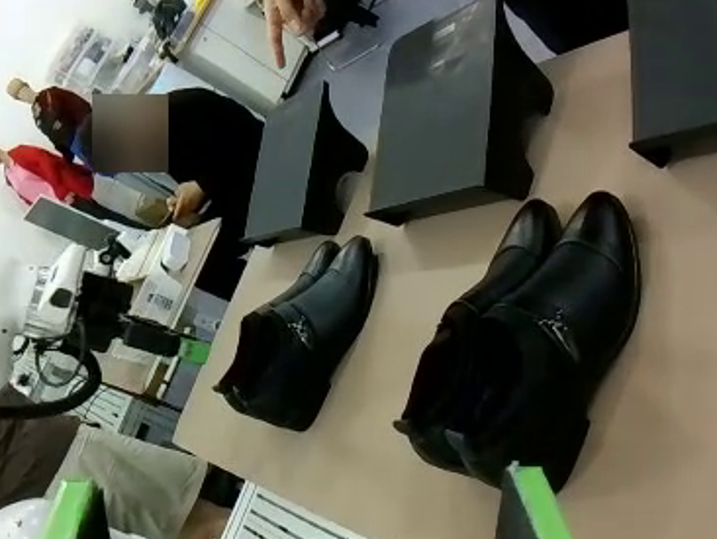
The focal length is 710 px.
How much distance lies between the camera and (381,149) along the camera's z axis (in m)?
0.900

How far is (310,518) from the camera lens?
1014 millimetres

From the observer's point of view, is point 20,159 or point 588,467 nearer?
point 588,467

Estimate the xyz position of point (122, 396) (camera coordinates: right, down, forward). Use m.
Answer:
(-0.726, 0.394, 2.092)

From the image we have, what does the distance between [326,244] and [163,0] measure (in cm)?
397.8

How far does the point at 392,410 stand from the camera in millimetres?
762

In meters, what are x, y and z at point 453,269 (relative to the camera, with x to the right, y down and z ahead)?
(0.108, 0.000, 0.803)

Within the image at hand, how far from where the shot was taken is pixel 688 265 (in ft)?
1.765

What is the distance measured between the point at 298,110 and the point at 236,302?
377mm

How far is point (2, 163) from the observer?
15.300 feet

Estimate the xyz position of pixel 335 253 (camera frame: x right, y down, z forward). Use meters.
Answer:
(-0.031, -0.022, 1.004)

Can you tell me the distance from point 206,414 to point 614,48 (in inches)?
33.07

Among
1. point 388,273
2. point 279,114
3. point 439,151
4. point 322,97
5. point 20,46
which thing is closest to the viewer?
point 439,151

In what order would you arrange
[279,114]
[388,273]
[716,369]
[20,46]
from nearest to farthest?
[716,369] → [388,273] → [279,114] → [20,46]

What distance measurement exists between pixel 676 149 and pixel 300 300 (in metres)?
0.498

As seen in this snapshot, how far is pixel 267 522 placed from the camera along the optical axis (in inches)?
43.14

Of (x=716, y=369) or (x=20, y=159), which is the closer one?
(x=716, y=369)

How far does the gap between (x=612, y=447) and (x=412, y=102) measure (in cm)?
50.2

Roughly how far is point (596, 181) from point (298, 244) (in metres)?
0.607

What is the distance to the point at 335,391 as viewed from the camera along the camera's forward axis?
87.7 centimetres

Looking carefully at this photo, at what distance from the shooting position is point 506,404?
0.517 m

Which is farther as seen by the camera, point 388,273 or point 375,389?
point 388,273

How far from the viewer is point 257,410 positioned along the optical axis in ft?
2.841
